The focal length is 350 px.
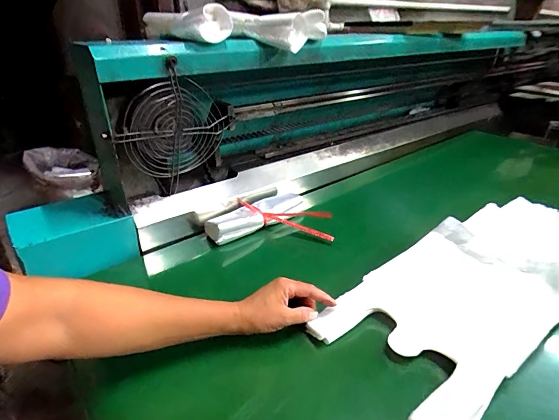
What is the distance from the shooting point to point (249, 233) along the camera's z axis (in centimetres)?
67.4

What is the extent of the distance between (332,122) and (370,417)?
71.3 cm

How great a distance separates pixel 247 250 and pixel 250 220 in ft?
0.198

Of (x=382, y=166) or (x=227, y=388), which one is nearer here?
(x=227, y=388)

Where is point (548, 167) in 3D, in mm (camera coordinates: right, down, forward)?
(847, -133, 1117)

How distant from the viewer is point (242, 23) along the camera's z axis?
0.605 m

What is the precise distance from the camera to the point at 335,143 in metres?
0.895

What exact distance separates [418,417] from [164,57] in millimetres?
554

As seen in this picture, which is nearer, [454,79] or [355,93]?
[355,93]

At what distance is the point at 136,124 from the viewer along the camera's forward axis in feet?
1.786

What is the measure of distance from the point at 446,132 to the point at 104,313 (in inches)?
44.14

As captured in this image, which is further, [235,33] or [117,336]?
[235,33]

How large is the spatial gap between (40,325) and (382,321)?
15.61 inches

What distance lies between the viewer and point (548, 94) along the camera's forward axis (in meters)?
1.190

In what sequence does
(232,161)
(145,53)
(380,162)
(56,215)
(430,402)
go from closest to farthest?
(430,402) → (145,53) → (56,215) → (232,161) → (380,162)

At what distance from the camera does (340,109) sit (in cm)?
89.9

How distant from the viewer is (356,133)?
3.194ft

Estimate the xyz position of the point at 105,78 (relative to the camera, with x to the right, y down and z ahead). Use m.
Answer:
(-0.240, -0.182, 0.491)

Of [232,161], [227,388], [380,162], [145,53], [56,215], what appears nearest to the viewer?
[227,388]

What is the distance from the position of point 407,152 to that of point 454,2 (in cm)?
159.1

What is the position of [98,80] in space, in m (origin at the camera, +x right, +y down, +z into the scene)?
(-0.248, -0.178, 0.487)

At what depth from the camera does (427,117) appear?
3.686 ft

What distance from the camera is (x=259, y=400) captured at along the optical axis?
1.341 ft
